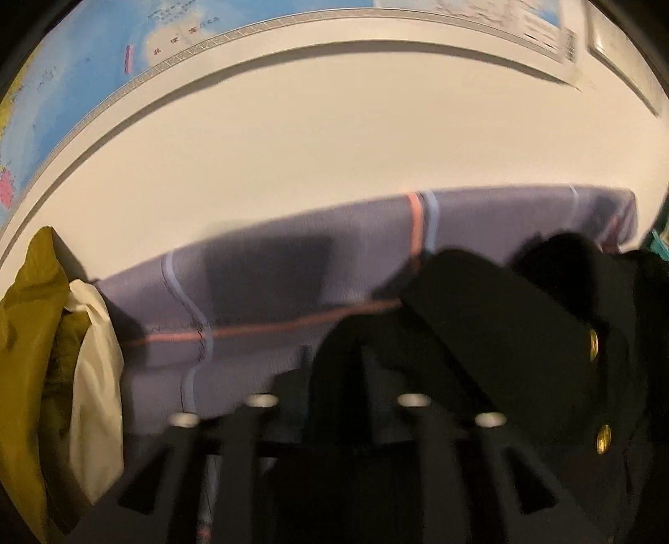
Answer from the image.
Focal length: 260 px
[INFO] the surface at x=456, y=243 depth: 0.160 m
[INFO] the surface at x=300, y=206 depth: 0.145 m
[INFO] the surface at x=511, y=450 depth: 0.052 m
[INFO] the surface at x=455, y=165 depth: 0.143 m
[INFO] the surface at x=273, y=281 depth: 0.156 m
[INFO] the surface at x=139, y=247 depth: 0.135 m
